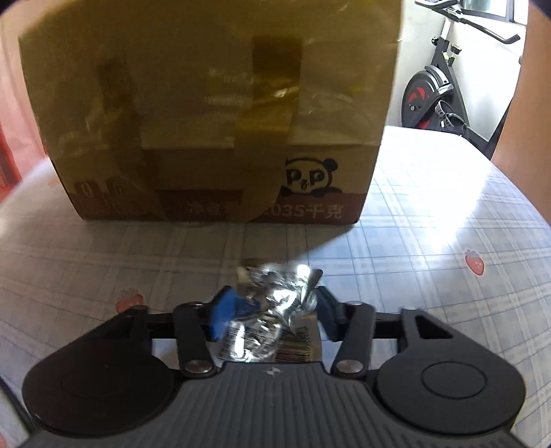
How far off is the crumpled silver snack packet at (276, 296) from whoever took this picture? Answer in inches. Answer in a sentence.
The image puts the crumpled silver snack packet at (276, 296) at a depth of 5.4 inches.
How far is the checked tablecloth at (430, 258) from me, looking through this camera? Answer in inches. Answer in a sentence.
Seen from the camera, the checked tablecloth at (430, 258) lies at a depth of 7.2 inches.
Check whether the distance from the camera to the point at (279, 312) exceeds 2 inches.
yes
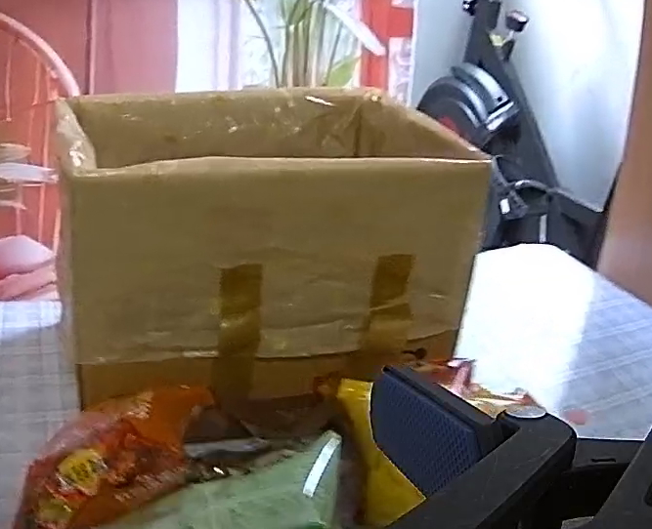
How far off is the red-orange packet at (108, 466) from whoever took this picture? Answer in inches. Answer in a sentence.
The image puts the red-orange packet at (108, 466) at a depth of 15.1 inches.
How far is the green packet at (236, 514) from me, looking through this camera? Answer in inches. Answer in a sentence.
Seen from the camera, the green packet at (236, 514) lies at a depth of 13.7 inches.
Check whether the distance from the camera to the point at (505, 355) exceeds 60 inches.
no
